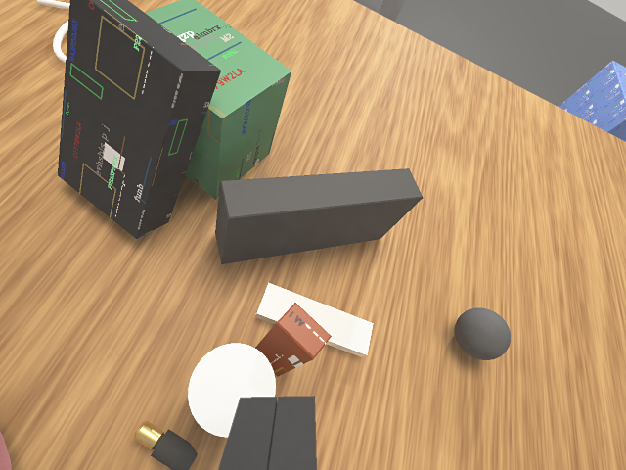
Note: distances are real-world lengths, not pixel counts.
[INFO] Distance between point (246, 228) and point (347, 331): 10.6 centimetres
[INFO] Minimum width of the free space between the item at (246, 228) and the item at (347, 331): 2.3 centimetres
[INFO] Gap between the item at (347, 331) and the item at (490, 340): 7.0 centimetres
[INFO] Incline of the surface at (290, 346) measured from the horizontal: 90°
